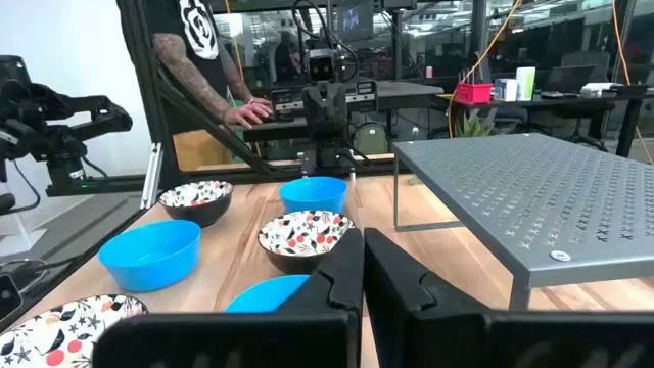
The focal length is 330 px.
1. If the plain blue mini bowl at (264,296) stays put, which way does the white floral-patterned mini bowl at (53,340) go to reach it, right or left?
right
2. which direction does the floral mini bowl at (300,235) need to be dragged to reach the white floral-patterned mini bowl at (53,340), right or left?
left
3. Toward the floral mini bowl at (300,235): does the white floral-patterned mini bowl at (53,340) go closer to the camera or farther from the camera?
farther
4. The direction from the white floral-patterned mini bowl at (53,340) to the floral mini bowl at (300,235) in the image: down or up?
up
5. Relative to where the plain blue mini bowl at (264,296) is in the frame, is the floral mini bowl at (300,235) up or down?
up
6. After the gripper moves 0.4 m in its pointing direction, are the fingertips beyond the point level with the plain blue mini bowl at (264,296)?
yep
